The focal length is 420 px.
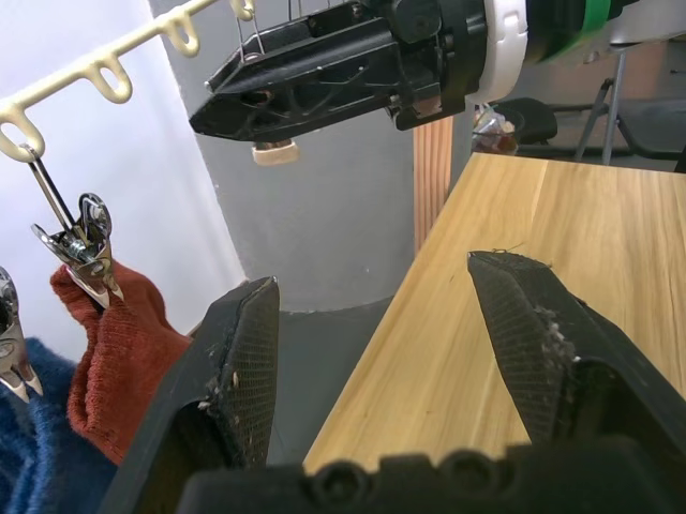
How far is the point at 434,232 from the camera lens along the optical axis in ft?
1.470

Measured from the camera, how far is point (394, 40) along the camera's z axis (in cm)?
13.4

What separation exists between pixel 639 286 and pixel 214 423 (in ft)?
1.333

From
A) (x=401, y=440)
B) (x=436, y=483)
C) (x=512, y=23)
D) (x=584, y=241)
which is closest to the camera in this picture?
(x=436, y=483)

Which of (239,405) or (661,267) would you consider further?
(661,267)

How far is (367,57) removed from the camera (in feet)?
0.441

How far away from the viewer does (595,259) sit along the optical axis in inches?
15.40

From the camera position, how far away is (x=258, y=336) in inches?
3.28

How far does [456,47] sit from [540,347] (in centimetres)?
11.2

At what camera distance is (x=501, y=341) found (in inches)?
3.48

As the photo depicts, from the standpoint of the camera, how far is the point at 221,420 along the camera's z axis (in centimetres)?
6.3

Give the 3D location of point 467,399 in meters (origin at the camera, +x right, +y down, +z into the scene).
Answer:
(0.086, 0.103, 0.303)

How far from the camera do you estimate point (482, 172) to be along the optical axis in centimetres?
52.9

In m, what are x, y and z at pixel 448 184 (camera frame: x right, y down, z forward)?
(0.123, -0.087, 0.517)

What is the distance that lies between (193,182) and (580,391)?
46.42 inches

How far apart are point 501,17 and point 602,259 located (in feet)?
1.065

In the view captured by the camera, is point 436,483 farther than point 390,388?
No

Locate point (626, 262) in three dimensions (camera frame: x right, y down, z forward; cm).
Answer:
(25.4, 0.7, 38.5)

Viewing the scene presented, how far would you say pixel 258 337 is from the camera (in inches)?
3.28

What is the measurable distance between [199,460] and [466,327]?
31.4 centimetres

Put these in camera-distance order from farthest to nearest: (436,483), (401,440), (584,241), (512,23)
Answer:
(584,241) > (401,440) > (512,23) > (436,483)

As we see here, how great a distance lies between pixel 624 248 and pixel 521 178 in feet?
0.496

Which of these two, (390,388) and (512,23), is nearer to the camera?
(512,23)
